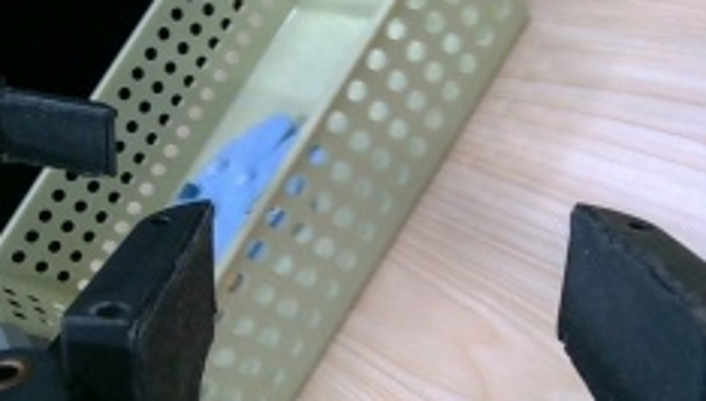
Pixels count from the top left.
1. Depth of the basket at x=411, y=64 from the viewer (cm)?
Depth: 27.5 centimeters.
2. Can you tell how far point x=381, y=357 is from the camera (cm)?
Roughly 28.5 centimeters.
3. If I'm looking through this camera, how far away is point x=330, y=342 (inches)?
About 12.0 inches from the camera.
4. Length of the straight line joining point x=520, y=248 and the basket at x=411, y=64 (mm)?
Straight line: 88 millimeters.
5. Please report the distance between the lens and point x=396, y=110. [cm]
That's 27.9 centimeters.
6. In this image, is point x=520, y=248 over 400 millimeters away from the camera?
no
